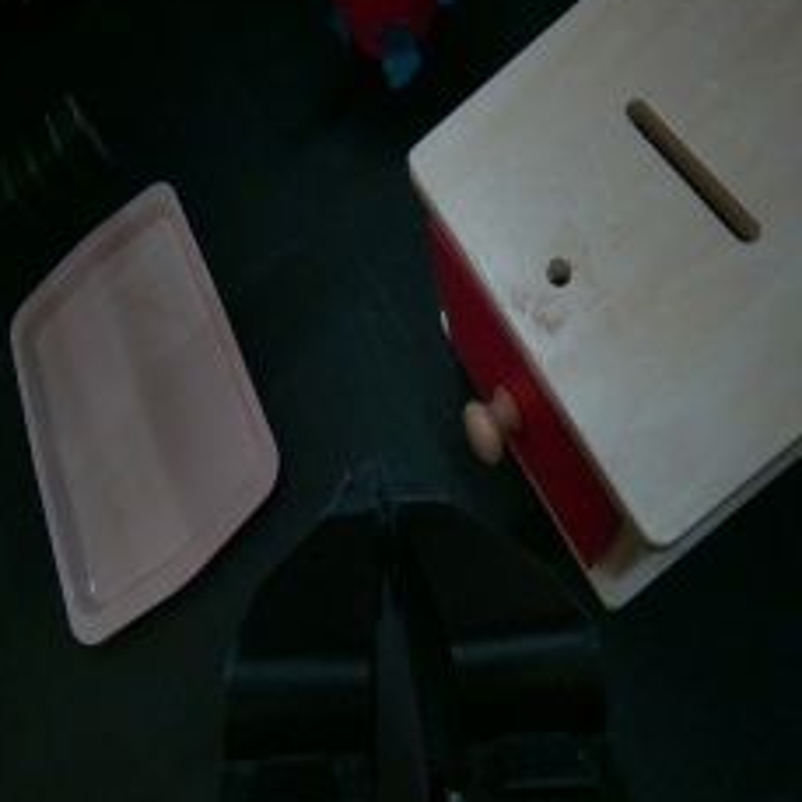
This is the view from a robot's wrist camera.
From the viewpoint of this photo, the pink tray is 33.9 cm away.
